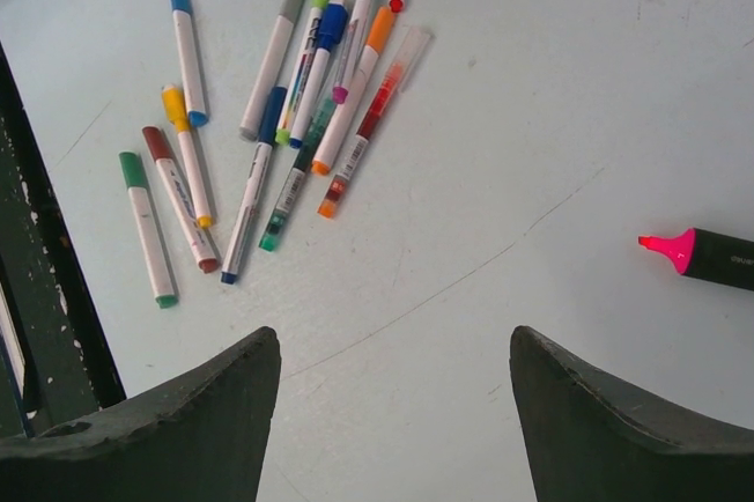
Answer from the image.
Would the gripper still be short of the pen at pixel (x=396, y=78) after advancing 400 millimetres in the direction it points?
No.

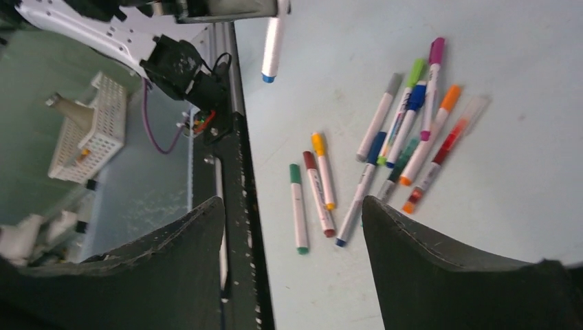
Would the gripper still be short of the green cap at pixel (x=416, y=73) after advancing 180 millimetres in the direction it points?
Yes.

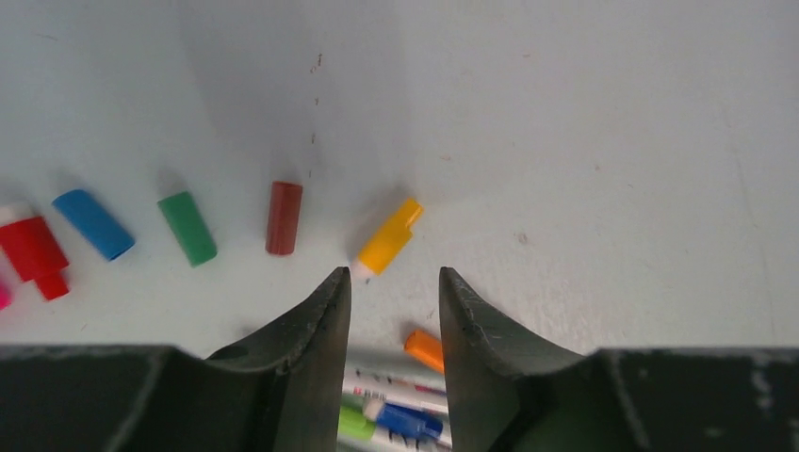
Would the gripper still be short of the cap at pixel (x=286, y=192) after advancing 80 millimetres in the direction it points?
No.

